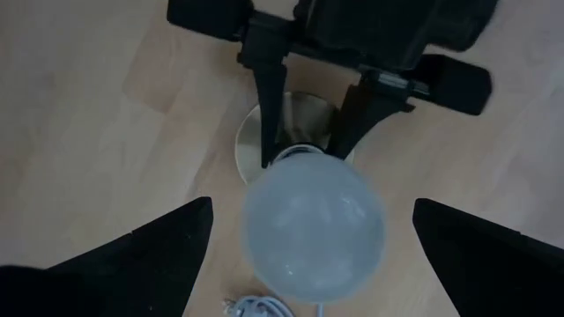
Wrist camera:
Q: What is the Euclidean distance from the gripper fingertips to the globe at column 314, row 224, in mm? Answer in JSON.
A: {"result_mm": 7}
